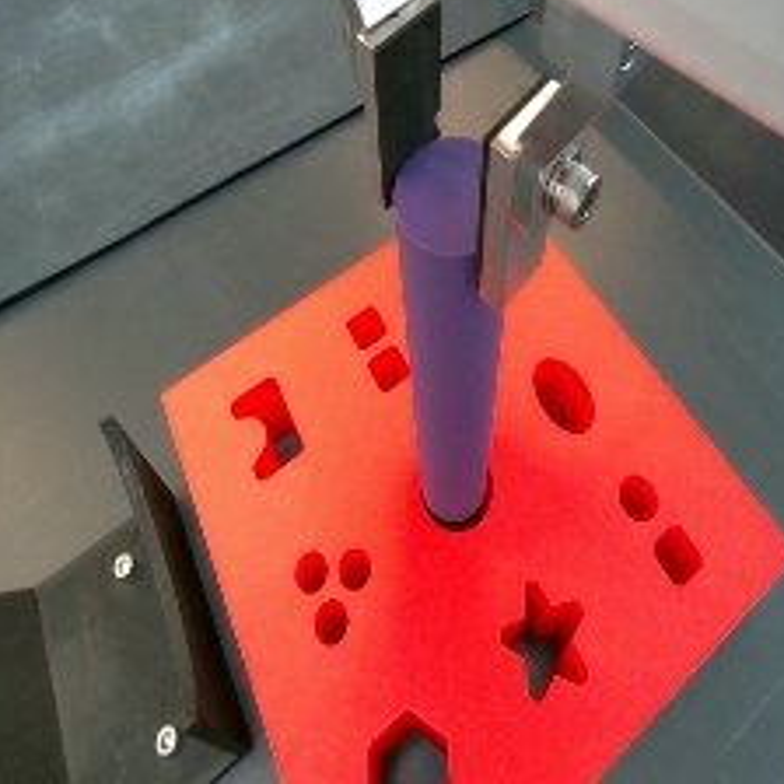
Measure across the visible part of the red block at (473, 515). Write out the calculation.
True size ≈ 22.4 cm
Edges: (254, 680), (657, 378)
Apparent size = sqrt((657 - 254)^2 + (680 - 378)^2) = 504 px
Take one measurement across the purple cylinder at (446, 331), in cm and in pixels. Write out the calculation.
True size ≈ 2.7 cm
Edges: (410, 335), (501, 326)
Apparent size = sqrt((501 - 410)^2 + (335 - 326)^2) = 91 px
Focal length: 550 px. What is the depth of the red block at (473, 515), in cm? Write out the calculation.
Distance from the camera = focal length * true size / apparent size = 550 * 22.4 / 504 = 24.4 cm
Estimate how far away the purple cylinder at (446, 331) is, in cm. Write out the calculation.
Distance from the camera = focal length * true size / apparent size = 550 * 2.7 / 91 = 16.3 cm
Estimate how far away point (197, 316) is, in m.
0.375
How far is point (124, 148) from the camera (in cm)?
40.2
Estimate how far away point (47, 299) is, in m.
0.386
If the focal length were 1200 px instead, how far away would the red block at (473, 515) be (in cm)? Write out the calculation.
Distance from the camera = focal length * true size / apparent size = 1200 * 22.4 / 504 = 53.3 cm
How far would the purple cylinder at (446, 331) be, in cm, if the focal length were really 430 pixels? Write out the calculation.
Distance from the camera = focal length * true size / apparent size = 430 * 2.7 / 91 = 12.8 cm
